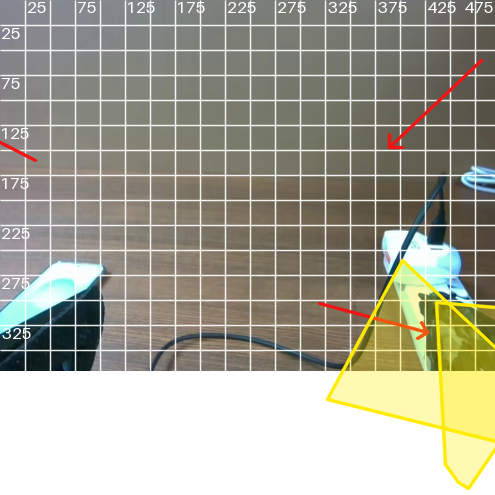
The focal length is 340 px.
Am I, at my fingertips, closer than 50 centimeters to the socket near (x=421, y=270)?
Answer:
yep
